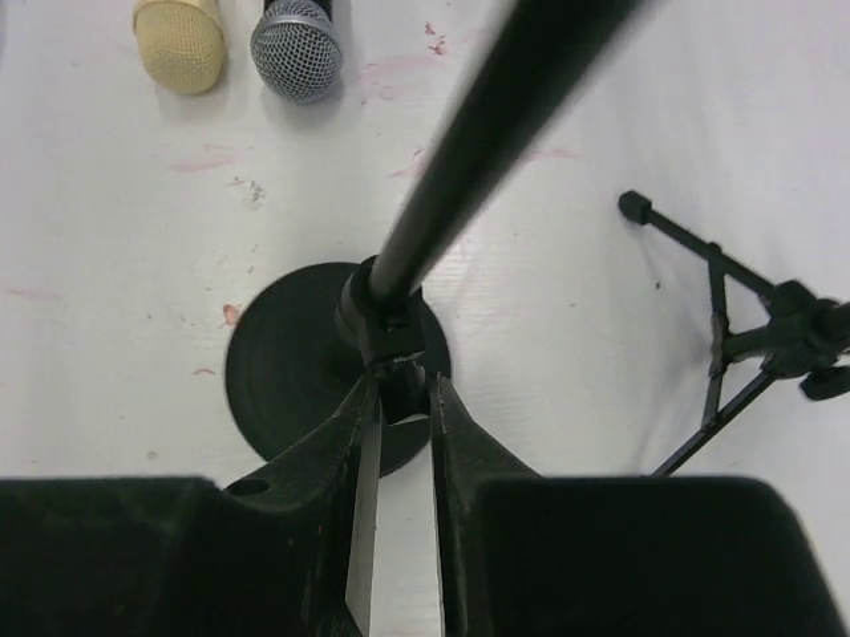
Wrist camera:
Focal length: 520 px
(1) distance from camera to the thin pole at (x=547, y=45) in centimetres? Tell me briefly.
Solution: 4.8 cm, roughly.
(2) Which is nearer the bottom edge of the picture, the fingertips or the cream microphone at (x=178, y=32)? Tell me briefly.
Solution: The fingertips are nearer the bottom of the picture than the cream microphone at (x=178, y=32).
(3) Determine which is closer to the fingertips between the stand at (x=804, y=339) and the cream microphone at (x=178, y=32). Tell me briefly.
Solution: Closer one's the stand.
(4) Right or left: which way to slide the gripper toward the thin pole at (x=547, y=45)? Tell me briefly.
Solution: For the thin pole at (x=547, y=45), it's right.
